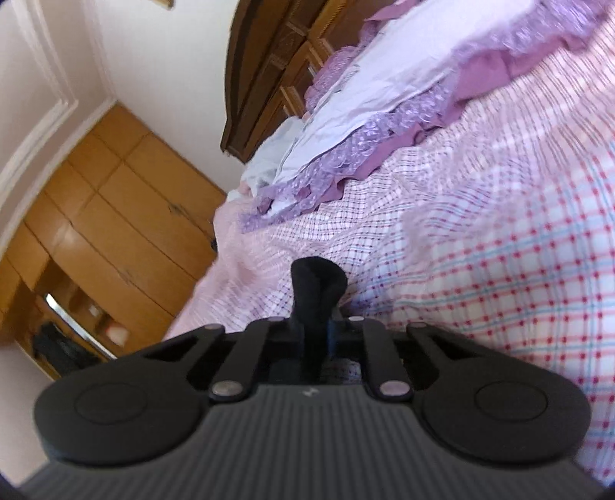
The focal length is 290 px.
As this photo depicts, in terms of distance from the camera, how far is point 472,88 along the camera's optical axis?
20.7 cm

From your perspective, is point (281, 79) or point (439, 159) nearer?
point (439, 159)

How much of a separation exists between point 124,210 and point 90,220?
0.399 metres

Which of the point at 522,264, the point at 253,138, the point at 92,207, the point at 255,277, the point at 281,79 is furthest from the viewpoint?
the point at 92,207

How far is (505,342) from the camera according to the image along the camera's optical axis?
0.275 feet

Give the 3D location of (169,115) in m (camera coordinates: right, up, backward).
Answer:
(-1.235, 1.092, -2.067)

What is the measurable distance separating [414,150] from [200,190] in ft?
9.158

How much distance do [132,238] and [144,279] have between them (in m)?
0.411

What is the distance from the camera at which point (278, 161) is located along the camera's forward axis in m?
0.907

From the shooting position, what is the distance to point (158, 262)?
2471 mm

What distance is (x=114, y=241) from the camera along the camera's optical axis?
230.7 cm

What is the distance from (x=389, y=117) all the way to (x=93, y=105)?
3.380 m

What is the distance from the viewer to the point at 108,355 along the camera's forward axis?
2.494m

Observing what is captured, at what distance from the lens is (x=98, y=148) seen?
2302 millimetres

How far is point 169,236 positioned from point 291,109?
2.068 meters

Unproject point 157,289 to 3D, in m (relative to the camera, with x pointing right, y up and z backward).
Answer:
(-1.495, -0.443, -2.434)

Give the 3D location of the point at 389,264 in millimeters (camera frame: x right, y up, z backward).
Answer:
(50, -14, -183)

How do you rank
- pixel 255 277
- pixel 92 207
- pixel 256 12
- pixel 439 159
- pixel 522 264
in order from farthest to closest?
pixel 92 207 → pixel 256 12 → pixel 255 277 → pixel 439 159 → pixel 522 264

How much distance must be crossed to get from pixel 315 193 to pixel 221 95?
4.805ft

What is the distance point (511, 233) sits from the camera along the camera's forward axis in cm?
8.2

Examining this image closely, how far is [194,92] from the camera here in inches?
63.63

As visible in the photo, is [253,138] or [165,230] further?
[165,230]

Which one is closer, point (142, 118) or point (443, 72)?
point (443, 72)
